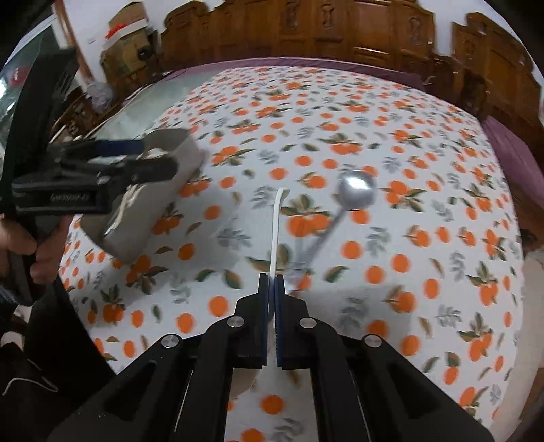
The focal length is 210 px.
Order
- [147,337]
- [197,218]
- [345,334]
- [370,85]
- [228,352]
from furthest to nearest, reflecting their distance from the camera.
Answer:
1. [370,85]
2. [197,218]
3. [147,337]
4. [345,334]
5. [228,352]

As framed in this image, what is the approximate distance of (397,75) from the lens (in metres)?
0.67

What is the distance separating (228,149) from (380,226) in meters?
0.25

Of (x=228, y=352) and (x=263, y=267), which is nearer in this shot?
(x=228, y=352)

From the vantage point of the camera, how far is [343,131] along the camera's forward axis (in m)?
0.29

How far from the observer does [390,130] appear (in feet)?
0.94

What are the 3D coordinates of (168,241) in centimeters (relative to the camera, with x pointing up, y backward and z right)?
(-1.4, -23.7, -12.7)

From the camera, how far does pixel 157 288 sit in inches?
8.15

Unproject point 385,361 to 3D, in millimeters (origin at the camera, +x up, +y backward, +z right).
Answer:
(-44, -52, 38)

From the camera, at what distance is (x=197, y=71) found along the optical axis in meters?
1.07

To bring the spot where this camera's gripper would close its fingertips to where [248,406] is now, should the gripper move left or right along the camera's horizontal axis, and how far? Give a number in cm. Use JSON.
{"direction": "left", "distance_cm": 2.1}

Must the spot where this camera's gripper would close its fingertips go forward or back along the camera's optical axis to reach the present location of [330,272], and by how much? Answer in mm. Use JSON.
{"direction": "forward", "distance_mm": 60}

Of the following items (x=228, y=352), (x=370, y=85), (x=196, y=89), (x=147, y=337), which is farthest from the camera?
(x=196, y=89)

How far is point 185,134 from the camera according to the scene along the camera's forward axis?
27.7 centimetres

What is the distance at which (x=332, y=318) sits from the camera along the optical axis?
0.550ft

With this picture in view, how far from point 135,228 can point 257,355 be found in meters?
0.23

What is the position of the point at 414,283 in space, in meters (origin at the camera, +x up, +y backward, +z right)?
(-0.053, -0.167, 0.142)

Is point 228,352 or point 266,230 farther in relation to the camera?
point 266,230

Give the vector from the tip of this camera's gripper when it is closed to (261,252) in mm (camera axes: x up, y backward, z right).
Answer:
(13, -82, -11)

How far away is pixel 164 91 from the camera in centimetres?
61.8

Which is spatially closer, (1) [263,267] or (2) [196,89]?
(1) [263,267]

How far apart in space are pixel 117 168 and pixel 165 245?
0.499ft

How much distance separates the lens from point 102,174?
8.8 centimetres

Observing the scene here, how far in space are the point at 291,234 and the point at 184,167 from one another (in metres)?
0.18

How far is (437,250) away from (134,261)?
0.37 meters

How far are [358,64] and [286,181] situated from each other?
1053 millimetres

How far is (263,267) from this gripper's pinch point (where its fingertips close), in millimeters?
74
